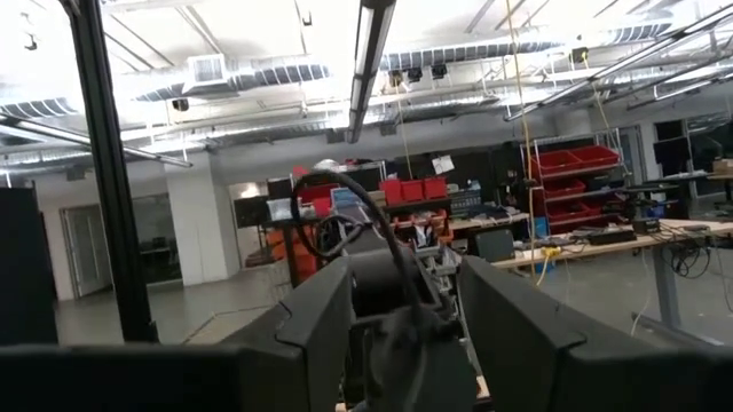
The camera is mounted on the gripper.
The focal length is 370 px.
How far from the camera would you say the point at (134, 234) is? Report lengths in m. 0.628
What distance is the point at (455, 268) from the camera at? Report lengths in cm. 239.8
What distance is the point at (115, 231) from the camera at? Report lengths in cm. 60.8
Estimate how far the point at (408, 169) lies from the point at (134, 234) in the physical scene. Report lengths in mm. 5015
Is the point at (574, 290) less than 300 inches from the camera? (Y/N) Y
